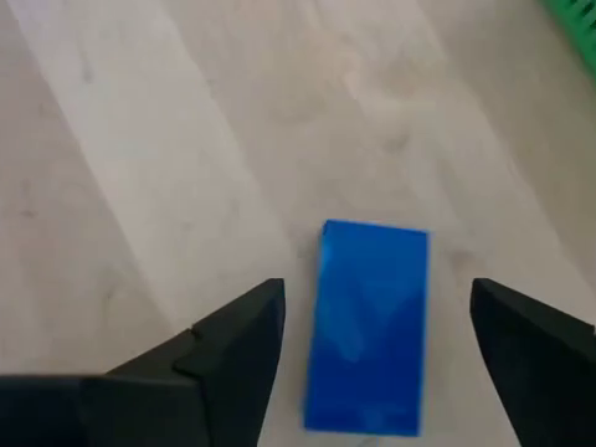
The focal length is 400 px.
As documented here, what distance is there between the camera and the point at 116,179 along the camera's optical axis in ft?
0.467

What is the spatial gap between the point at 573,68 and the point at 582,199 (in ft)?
0.205

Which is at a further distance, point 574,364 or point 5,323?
point 5,323

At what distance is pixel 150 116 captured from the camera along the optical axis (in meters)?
0.148

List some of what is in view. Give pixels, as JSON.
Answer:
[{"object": "blue block", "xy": [369, 325]}]

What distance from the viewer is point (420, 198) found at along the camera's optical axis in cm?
15.1

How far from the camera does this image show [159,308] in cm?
13.4

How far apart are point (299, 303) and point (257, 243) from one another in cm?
2.5

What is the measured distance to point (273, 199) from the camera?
146 millimetres

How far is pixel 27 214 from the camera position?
0.450ft

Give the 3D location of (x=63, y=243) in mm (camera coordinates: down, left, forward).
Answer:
(7, 74, 136)

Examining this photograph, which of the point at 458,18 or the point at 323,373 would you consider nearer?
the point at 323,373

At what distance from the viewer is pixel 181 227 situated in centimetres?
14.1

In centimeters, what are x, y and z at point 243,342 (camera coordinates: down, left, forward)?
(2.2, 1.0, 7.5)

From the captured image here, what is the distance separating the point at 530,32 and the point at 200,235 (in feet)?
0.555

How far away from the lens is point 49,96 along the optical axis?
146 millimetres

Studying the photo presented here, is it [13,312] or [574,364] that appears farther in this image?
[13,312]

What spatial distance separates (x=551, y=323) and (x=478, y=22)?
150 millimetres
